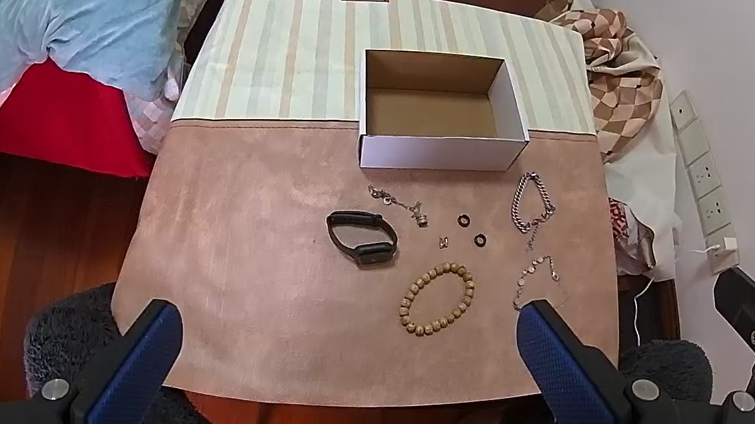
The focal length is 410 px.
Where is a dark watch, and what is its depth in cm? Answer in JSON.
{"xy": [371, 253], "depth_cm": 39.5}
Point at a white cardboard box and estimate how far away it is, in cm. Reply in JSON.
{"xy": [434, 112], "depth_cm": 49.9}
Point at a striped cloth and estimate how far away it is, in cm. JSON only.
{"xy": [282, 51], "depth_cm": 54.0}
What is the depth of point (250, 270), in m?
0.410
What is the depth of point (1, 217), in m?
0.867
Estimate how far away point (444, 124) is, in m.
0.491
